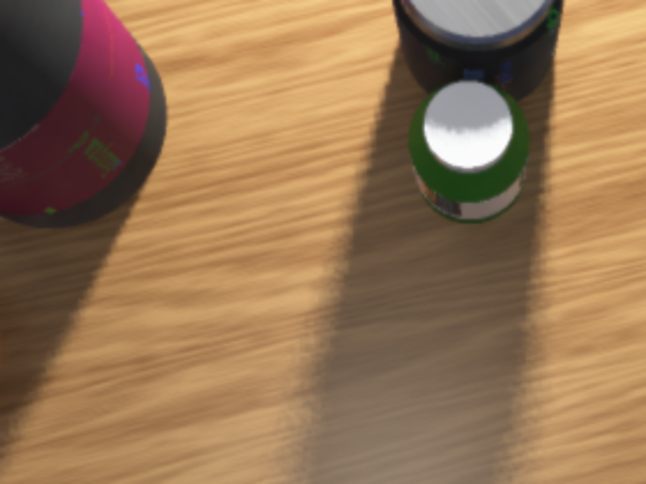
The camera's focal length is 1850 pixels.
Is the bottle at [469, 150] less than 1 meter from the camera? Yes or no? yes
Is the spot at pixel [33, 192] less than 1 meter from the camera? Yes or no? yes
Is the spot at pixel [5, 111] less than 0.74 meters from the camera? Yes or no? yes
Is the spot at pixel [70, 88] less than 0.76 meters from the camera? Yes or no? yes
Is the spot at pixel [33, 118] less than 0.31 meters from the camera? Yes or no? no
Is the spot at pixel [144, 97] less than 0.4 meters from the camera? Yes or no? no
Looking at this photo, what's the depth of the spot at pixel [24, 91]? about 0.556 meters
